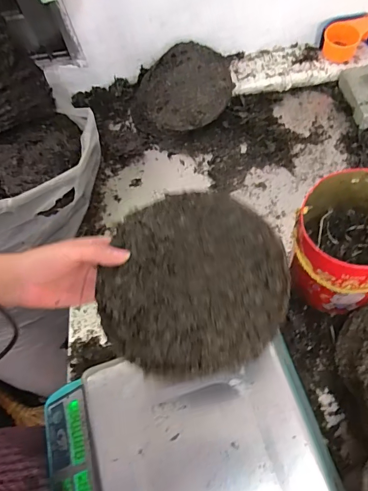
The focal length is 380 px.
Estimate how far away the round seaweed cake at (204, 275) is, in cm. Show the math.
Endpoints: (94, 286), (289, 286)
Physical size ≈ 20.0 cm
Apparent size = 289 - 94 = 195 px
Depth = focal length * physical size / apparent size = 380 * 20.0 / 195 = 39.0 cm
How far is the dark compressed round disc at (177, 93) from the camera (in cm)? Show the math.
Endpoints: (137, 88), (234, 88)
Physical size ≈ 21.4 cm
Apparent size = 234 - 137 = 97 px
Depth = focal length * physical size / apparent size = 380 * 21.4 / 97 = 83.8 cm
